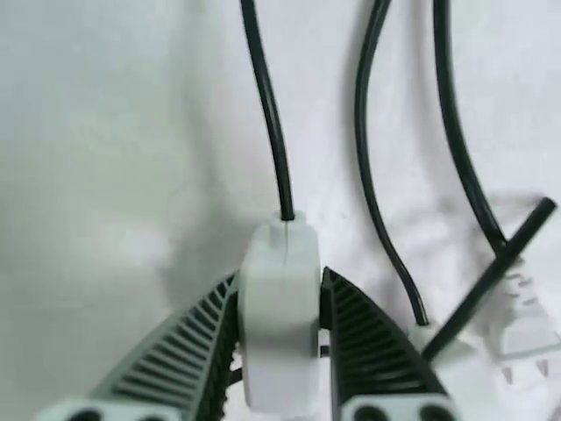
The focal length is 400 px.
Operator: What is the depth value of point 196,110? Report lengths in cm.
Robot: 12 centimetres.
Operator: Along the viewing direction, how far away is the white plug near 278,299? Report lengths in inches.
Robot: 4 inches.
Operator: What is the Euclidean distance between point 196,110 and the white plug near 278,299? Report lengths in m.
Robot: 0.06 metres.
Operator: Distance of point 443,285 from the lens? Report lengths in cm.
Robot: 14 centimetres.
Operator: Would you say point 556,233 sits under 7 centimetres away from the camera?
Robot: No.
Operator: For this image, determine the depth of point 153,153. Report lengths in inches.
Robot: 5 inches.
